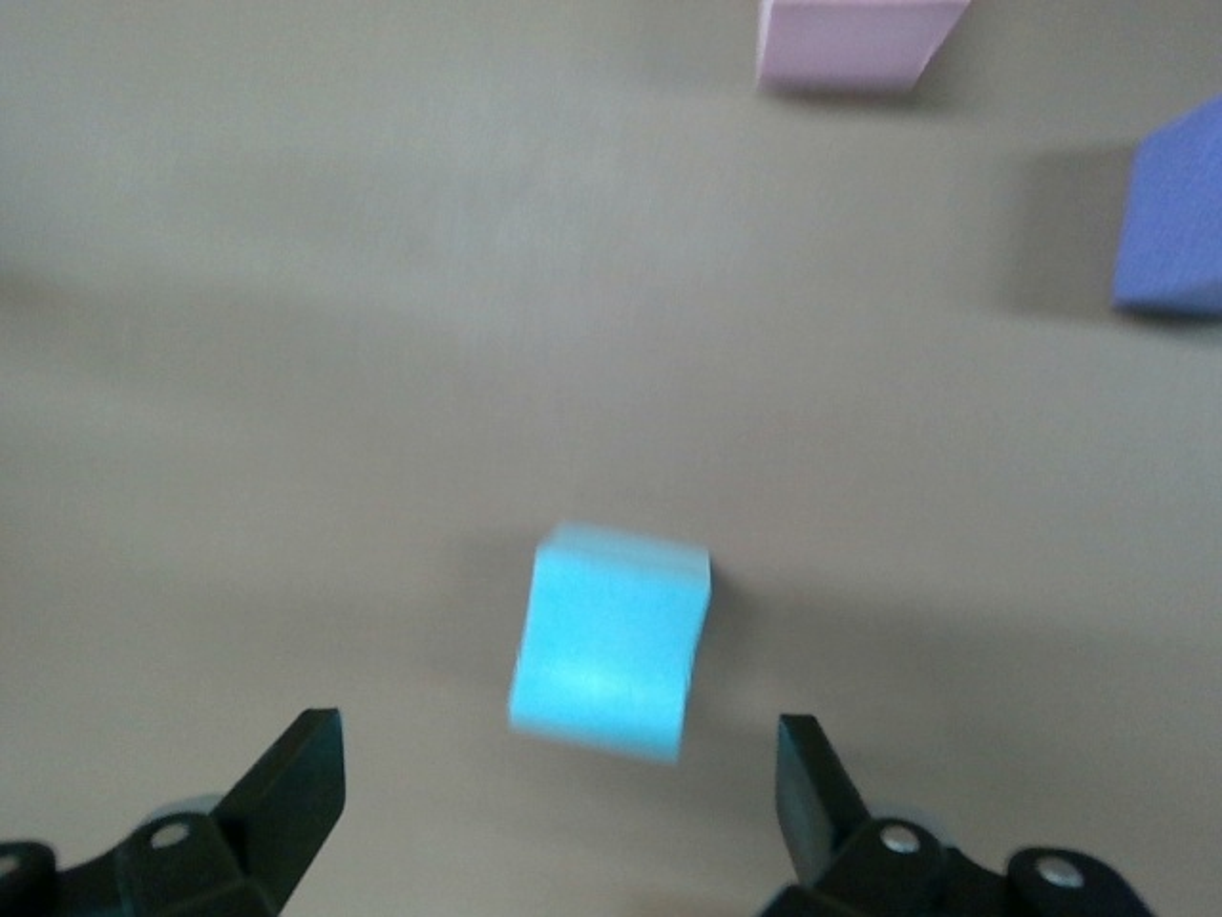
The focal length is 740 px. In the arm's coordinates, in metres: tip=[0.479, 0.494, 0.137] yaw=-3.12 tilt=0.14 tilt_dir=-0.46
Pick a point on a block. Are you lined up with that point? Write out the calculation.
Block: pixel (617, 610)
Spot straight below the gripper: (614, 624)
Error right in the picture ≈ 0.001 m
Error up in the picture ≈ 0.005 m
Picture right, in the arm's axes = (cos(yaw), sin(yaw)) = (cos(-3.12), sin(-3.12)) = (-1.000, -0.022)
Picture up, in the arm's axes = (-sin(yaw), cos(yaw)) = (0.022, -1.000)
Move = error right * picture right + error up * picture up = 0.001 * (-1.000, -0.022) + 0.005 * (0.022, -1.000) = (-0.001, -0.005) m
New position = tip + move = (0.479, 0.494) + (-0.001, -0.005) = (0.478, 0.489) m
Length of the move = sqrt((-0.001)^2 + (-0.005)^2) = 0.005 m
Lined up (within 0.02 m)? 0.005 < 0.02, so yes
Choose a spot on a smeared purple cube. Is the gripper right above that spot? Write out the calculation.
Smeared purple cube: pixel (833, 46)
Spot straight below the gripper: (614, 624)
Error right in the picture ≈ 0.075 m
Error up in the picture ≈ 0.196 m
Picture right, in the arm's axes = (cos(yaw), sin(yaw)) = (cos(-3.12), sin(-3.12)) = (-1.000, -0.022)
Picture up, in the arm's axes = (-sin(yaw), cos(yaw)) = (0.022, -1.000)
Move = error right * picture right + error up * picture up = 0.075 * (-1.000, -0.022) + 0.196 * (0.022, -1.000) = (-0.071, -0.198) m
New position = tip + move = (0.479, 0.494) + (-0.071, -0.198) = (0.408, 0.296) m
Length of the move = sqrt((-0.071)^2 + (-0.198)^2) = 0.210 m
Lined up (within 0.02 m)? 0.210 >= 0.02, so no
